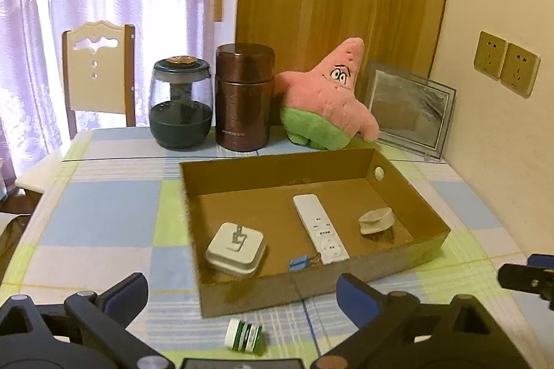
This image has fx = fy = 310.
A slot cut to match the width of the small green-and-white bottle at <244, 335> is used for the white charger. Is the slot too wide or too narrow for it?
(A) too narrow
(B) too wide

(A) too narrow

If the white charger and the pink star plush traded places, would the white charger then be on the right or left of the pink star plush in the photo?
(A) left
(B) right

(B) right

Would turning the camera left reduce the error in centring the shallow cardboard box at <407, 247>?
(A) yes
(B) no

(B) no

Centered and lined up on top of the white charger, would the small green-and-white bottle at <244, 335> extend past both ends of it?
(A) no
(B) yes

(A) no

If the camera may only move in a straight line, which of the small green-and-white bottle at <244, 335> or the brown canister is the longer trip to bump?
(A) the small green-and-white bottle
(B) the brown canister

(B) the brown canister

